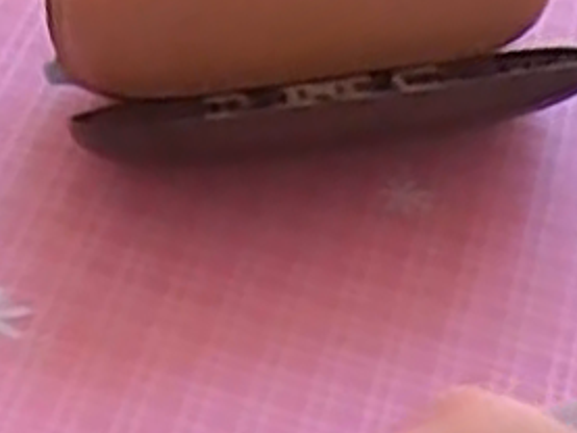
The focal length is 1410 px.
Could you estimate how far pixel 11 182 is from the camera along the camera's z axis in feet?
1.362

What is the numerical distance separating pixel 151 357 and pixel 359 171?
9.2cm

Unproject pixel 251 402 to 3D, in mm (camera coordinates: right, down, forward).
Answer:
(-10, 50, 379)

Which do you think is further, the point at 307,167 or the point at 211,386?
the point at 307,167

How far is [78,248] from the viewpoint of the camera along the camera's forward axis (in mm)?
404

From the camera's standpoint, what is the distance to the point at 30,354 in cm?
38.1

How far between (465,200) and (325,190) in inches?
1.67

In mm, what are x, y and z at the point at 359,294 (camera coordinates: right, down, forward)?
(20, 22, 405)

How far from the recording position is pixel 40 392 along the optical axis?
37.4 centimetres

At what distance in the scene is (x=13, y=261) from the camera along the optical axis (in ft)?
1.307

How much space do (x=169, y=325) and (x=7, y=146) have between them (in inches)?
3.09

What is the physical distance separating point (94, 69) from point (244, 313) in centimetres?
8.5

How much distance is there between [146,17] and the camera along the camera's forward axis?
0.407 meters

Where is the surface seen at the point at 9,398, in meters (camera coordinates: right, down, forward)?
(-0.074, 0.048, 0.373)

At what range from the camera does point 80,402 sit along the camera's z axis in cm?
37.4

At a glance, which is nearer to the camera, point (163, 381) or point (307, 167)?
point (163, 381)

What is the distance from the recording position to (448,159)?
0.435 m

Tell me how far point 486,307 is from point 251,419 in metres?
0.078

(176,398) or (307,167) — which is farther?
(307,167)

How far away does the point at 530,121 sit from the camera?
445mm

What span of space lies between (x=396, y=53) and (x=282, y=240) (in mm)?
69
